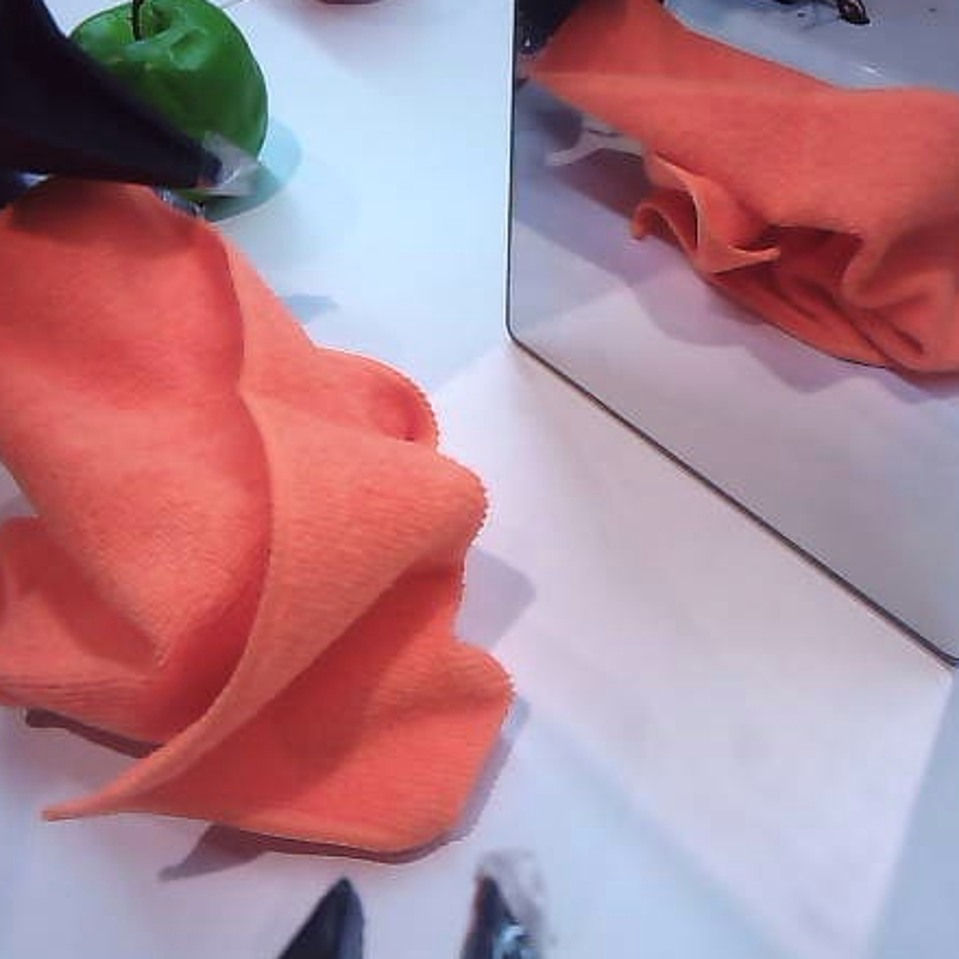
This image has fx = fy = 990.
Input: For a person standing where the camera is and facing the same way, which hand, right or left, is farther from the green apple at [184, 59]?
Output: right
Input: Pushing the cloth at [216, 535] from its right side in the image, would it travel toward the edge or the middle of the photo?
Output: the edge
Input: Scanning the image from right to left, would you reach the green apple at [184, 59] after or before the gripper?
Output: after
